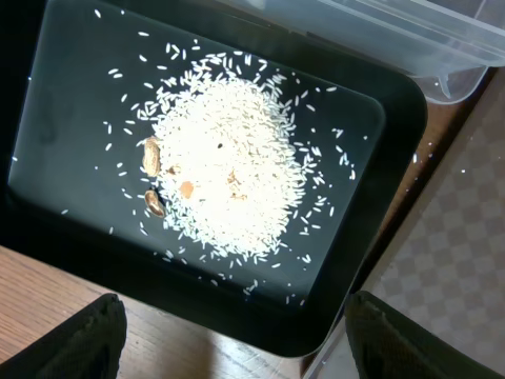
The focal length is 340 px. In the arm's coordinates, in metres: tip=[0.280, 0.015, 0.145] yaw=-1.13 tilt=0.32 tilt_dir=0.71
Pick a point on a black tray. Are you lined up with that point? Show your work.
Black tray: pixel (11, 195)
Going straight down, the gripper lands at: (249, 205)
Error right in the picture ≈ -0.189 m
Error up in the picture ≈ 0.003 m
Picture right, in the arm's axes = (cos(yaw), sin(yaw)) = (cos(-1.13), sin(-1.13)) = (0.427, -0.904)
Picture up, in the arm's axes = (-sin(yaw), cos(yaw)) = (0.904, 0.427)
Move = error right * picture right + error up * picture up = -0.189 * (0.427, -0.904) + 0.003 * (0.904, 0.427) = (-0.078, 0.172) m
Goal = tip + move = (0.280, 0.015) + (-0.078, 0.172) = (0.202, 0.187) m
Length of the move = sqrt((-0.078)^2 + 0.172^2) = 0.189 m
Lined up (within 0.02 m)? 0.189 >= 0.02, so no
